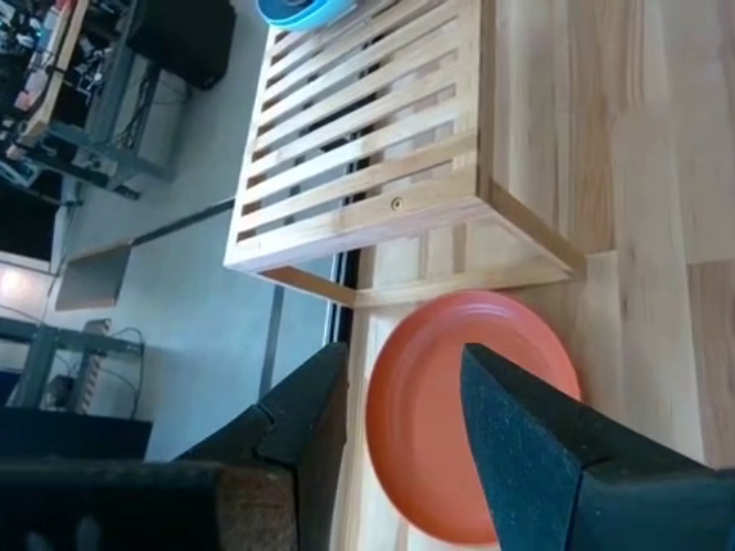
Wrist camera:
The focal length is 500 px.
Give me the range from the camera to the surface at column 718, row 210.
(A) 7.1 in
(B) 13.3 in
B
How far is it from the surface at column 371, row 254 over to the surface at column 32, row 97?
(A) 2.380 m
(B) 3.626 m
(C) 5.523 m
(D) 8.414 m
B
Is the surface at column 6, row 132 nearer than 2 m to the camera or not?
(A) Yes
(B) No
B
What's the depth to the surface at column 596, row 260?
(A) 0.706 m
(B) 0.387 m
B
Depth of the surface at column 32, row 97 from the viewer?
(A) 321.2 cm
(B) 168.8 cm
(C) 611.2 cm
A
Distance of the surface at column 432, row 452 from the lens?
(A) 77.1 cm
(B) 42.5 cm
B
